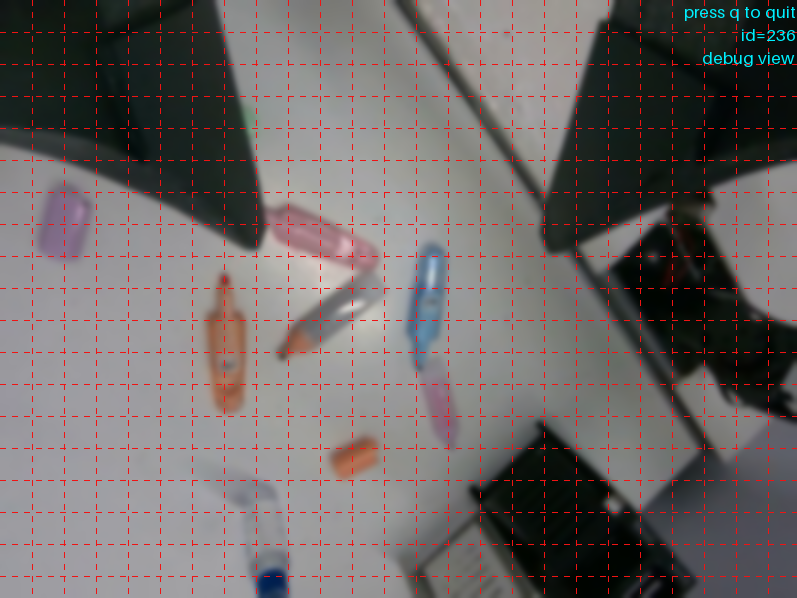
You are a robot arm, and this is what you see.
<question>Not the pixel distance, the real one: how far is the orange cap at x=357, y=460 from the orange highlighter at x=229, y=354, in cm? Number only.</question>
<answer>15.7</answer>
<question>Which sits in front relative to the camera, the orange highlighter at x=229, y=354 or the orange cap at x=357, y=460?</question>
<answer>orange highlighter</answer>
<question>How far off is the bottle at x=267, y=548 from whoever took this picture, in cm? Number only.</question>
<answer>37.5</answer>
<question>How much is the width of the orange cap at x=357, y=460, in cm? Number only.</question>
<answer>2.7</answer>
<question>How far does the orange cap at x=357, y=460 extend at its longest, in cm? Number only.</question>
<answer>4.6</answer>
